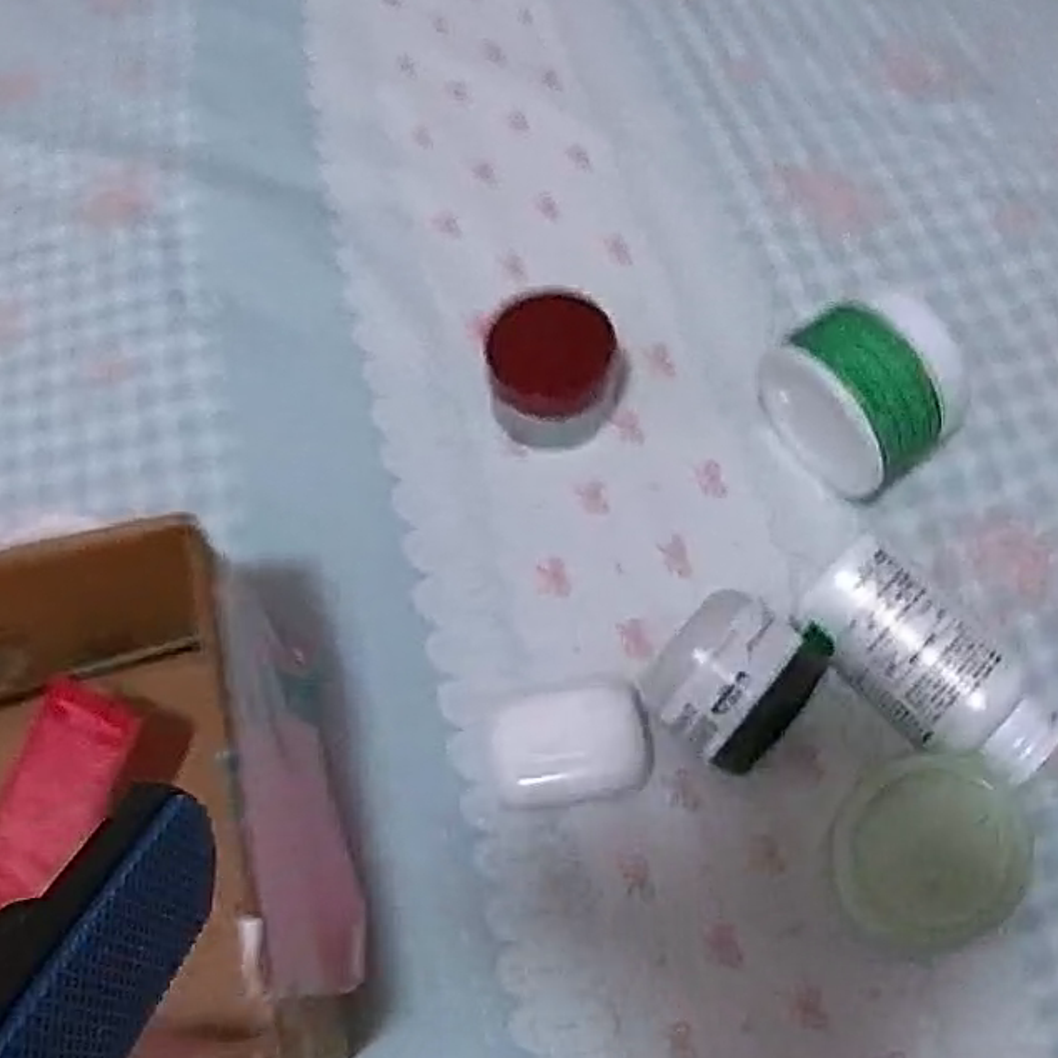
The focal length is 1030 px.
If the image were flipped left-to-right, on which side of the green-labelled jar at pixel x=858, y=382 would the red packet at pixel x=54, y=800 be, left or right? right
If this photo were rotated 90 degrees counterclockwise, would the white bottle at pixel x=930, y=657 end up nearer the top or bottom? top
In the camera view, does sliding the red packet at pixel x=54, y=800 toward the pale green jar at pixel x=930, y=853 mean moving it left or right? right
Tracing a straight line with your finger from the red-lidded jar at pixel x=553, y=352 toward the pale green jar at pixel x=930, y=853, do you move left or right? right
